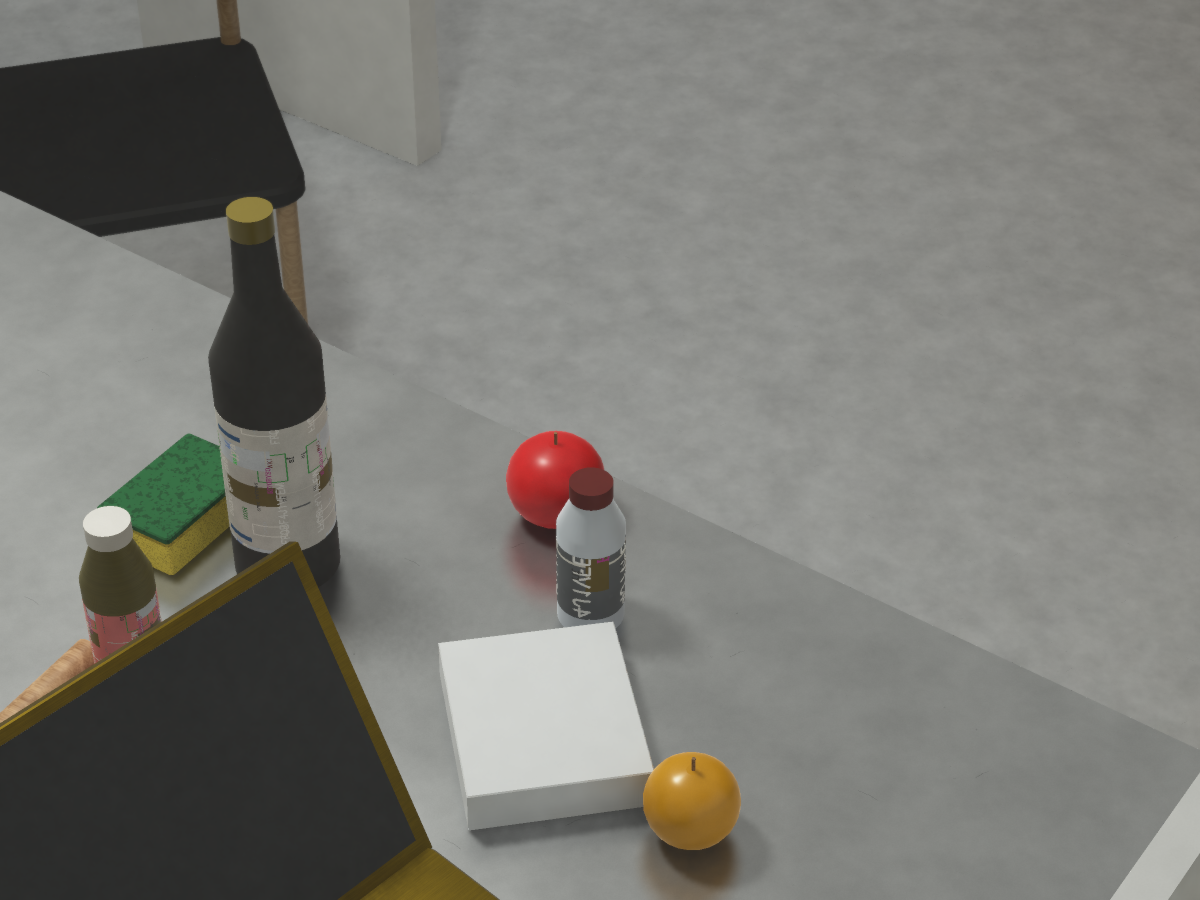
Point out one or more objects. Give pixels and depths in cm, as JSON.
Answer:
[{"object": "bottle", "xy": [590, 552], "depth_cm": 153.8}, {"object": "box", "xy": [543, 725], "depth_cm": 147.6}]

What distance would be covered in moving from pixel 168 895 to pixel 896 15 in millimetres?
3169

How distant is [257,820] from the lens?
1341mm

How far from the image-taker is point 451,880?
140.1 centimetres

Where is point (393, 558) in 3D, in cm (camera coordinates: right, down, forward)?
(-15.0, 7.9, 164.9)

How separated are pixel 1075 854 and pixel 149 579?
61.7 cm

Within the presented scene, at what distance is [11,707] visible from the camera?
149.5 cm

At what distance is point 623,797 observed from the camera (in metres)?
1.454

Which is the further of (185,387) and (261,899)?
(185,387)

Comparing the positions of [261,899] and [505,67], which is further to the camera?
[505,67]

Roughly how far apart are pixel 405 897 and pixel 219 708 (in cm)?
17.3

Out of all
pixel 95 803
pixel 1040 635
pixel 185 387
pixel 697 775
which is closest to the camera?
pixel 95 803

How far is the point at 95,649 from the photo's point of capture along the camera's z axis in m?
1.499

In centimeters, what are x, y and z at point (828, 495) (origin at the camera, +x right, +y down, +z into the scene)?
(31.3, 6.2, 312.2)

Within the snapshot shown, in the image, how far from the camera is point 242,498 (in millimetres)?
1568

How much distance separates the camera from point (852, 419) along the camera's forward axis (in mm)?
3253

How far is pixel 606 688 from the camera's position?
1502 millimetres

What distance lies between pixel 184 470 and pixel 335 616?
17.0 cm
